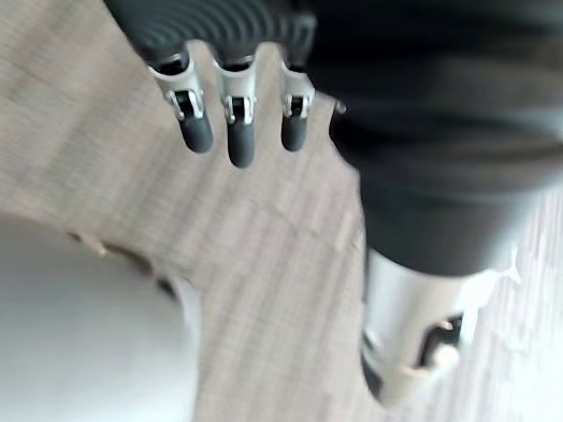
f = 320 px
### Which is farther out, the surface at [8, 48] or the surface at [358, 347]?
The surface at [358, 347].

### closer to camera: the surface at [306, 235] or the surface at [480, 11]?
The surface at [480, 11].

### Can you tell how far the surface at [156, 34] is from the camera?
Approximately 84 millimetres.

### Which object lies further away from the lens, the surface at [343, 303] or the surface at [241, 217]?
The surface at [343, 303].

